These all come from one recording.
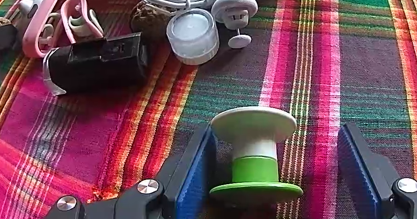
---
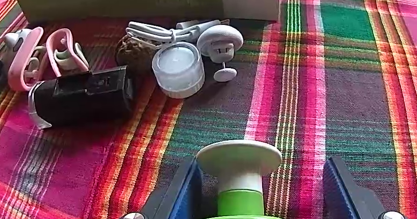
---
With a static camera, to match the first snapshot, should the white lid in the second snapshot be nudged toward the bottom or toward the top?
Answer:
toward the top
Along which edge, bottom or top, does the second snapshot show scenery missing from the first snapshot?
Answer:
top
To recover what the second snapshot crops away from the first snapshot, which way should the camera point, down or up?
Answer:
down
